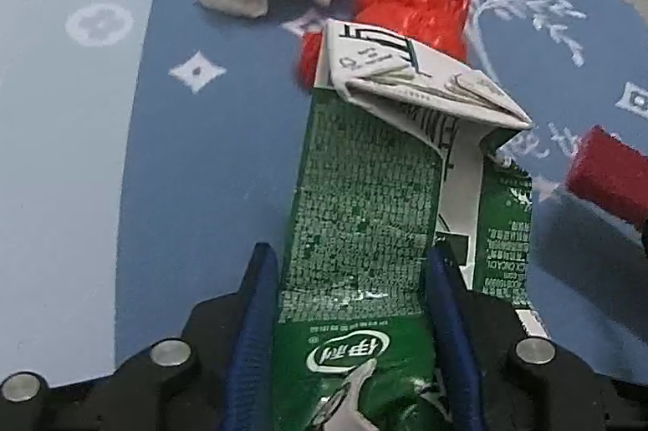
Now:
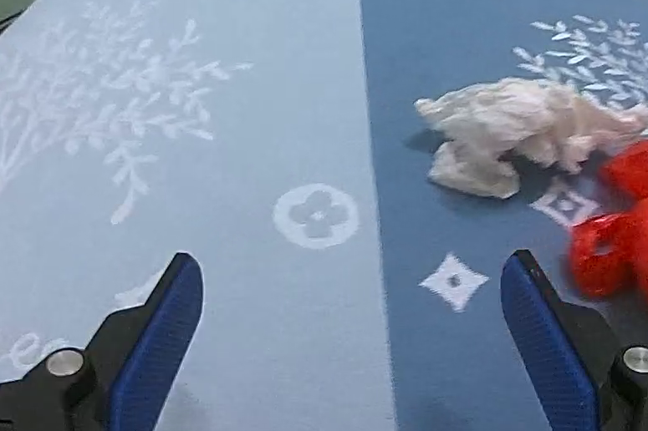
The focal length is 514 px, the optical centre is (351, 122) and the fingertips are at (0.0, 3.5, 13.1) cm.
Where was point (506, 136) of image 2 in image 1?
out of view
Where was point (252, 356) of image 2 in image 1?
[27, 118]
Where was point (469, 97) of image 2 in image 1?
out of view
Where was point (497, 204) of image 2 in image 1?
[250, 21]
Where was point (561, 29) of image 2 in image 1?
out of view
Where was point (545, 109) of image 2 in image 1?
out of view
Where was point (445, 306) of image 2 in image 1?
[185, 89]
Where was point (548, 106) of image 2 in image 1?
out of view
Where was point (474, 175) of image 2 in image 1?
out of view
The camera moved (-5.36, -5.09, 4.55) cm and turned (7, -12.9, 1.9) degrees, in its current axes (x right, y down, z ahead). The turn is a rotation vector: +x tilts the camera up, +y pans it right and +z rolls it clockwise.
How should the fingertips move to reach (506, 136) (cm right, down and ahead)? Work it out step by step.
In image 1: out of view, so can't triangulate
Depth by eye ≈ 18.8 cm
Right of the camera = (x - centre x) × depth / focal length = (506 - 351) × 18.8 / 514 = 5.7 cm
Down from the camera = (y - centre y) × depth / focal length = (136 - 122) × 18.8 / 514 = 0.5 cm
Offset = (right, down, depth) - fingertips = (5.7, 0.5, 18.8) - (0.0, 3.5, 13.1) = (5.7, -3.0, 5.7) cm
Is that point where the fingertips would close? no
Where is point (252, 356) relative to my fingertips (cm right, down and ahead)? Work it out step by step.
In image 1: (27, 118)
Lens distortion: too large to triangulate
Depth by eye ≈ 14.9 cm
Right of the camera ≈ -3.1 cm
Down from the camera ≈ 7.4 cm
Offset = (right, down, depth) - fingertips = (-3.1, 7.4, 14.9) - (0.0, 3.5, 13.1) = (-3.1, 3.9, 1.8) cm
Is that point where the fingertips would close? no
